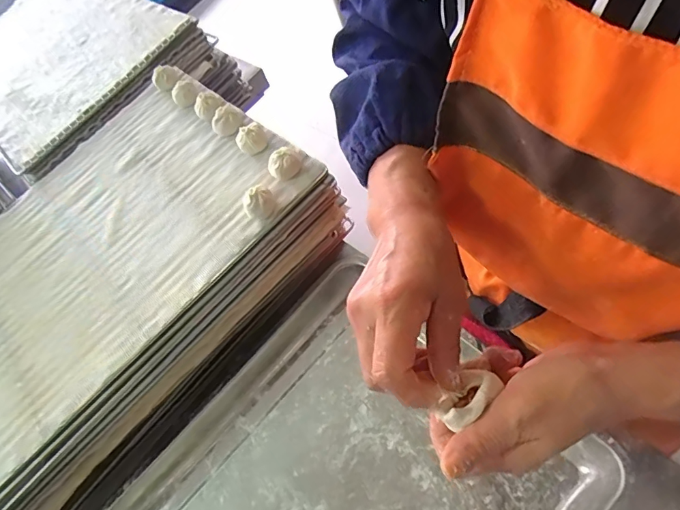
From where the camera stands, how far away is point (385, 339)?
0.249m

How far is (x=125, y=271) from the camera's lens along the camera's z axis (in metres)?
0.561

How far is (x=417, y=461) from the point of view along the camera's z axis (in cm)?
51.2

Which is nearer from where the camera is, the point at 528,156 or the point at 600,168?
the point at 600,168

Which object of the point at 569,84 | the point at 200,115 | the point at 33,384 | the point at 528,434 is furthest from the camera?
the point at 200,115

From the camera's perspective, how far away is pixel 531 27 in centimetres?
22.3

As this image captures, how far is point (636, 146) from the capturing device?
0.208 m

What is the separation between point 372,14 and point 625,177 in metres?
0.228

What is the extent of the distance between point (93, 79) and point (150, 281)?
0.459 m

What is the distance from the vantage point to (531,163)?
266 mm

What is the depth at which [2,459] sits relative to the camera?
471mm

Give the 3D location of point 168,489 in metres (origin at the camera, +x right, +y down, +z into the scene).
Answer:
(-0.217, 0.296, 0.558)

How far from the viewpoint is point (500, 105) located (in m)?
0.261

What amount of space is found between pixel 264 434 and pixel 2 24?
1.022 metres

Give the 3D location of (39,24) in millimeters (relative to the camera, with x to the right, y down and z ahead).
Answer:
(-636, -487, 925)

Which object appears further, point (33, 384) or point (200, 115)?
point (200, 115)

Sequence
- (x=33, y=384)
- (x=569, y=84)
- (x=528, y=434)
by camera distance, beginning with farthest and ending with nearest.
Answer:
(x=33, y=384)
(x=528, y=434)
(x=569, y=84)

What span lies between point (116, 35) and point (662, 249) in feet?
3.062

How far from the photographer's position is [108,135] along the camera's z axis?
0.705 metres

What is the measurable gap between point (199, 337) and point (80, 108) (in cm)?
48.0

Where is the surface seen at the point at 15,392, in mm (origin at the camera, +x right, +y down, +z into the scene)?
(-383, 162, 514)

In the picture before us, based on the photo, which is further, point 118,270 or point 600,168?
point 118,270

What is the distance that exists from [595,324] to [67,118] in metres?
0.803
